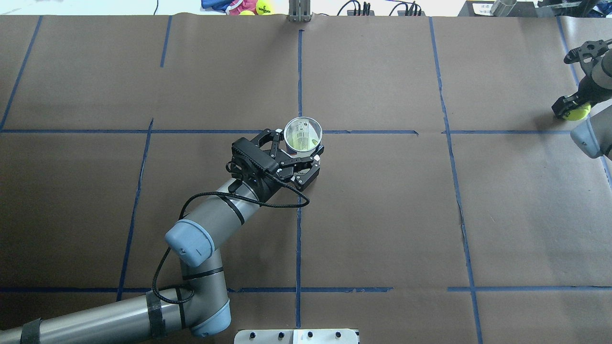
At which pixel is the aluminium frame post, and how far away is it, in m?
(299, 11), 0.993 m
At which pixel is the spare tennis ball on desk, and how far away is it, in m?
(262, 7), 1.120 m
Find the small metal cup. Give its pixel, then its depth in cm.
(498, 9), 107.7 cm
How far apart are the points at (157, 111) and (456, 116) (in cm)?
82.0
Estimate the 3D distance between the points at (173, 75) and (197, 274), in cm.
60.1
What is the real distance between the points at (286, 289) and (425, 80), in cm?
68.6
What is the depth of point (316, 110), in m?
0.923
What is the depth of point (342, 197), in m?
0.832
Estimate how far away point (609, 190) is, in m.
0.849
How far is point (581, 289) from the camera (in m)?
0.765
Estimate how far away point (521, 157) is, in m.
0.874
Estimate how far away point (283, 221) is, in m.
0.812
